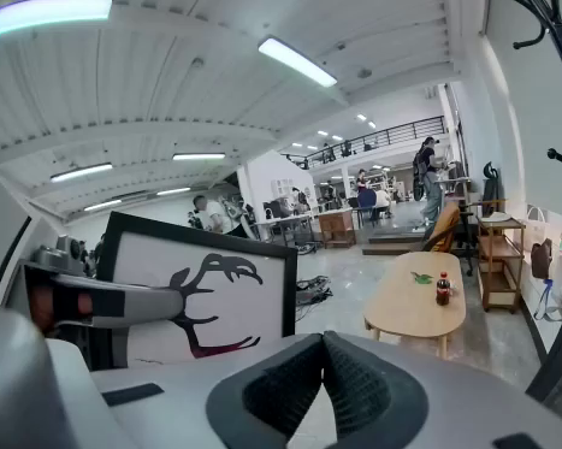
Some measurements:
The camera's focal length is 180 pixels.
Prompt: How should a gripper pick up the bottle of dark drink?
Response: Grip it gently around its middle and keep it upright so it doesn't tip over.

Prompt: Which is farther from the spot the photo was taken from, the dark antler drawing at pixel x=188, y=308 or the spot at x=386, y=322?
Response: Looks like the spot at x=386, y=322.

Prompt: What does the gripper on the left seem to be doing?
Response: It seems to be holding or moving a black-framed picture.

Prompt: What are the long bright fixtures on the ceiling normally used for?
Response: Lighting the room

